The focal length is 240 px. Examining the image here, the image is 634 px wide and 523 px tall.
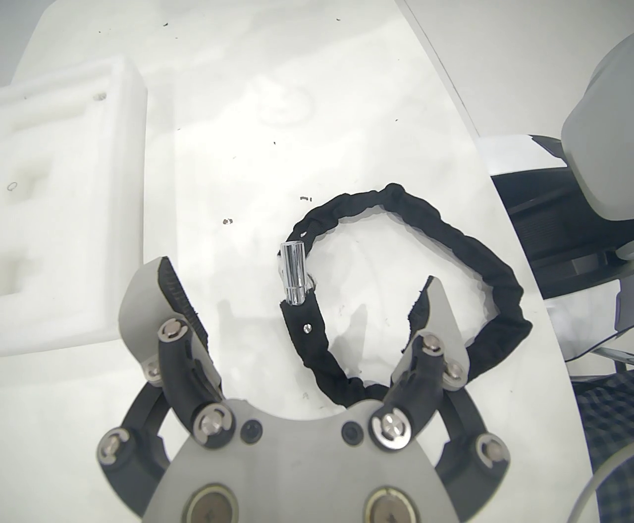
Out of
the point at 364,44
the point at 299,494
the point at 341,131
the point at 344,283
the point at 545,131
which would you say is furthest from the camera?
the point at 545,131

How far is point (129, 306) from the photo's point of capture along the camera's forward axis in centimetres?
8.5

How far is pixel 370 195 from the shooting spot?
223 mm

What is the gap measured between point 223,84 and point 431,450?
43.5 centimetres

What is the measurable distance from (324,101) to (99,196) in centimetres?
25.8

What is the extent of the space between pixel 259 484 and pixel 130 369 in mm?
199

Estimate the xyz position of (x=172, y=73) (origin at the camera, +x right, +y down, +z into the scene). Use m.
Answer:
(-0.168, -0.248, 0.289)

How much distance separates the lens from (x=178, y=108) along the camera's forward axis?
0.272m

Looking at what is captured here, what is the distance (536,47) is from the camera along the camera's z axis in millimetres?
1265

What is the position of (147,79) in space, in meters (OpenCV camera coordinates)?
(-0.200, -0.238, 0.285)

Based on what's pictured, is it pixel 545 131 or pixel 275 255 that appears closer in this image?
pixel 275 255

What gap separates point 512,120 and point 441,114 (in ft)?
4.291

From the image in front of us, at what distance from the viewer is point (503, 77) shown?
117.0cm

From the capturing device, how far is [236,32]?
313 mm

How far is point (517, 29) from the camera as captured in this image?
1.299 m

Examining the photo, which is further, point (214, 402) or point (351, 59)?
point (351, 59)

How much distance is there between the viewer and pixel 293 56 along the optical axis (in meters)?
0.301

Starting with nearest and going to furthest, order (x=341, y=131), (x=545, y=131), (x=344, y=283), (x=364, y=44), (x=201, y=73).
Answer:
(x=344, y=283), (x=341, y=131), (x=201, y=73), (x=364, y=44), (x=545, y=131)

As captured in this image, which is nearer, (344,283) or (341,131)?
(344,283)

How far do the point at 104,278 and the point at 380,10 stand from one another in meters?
0.511

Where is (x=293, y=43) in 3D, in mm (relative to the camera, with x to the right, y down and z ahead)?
(-13, -303, 308)

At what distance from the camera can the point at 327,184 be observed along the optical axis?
0.811ft

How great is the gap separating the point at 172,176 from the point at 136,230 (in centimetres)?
6.9
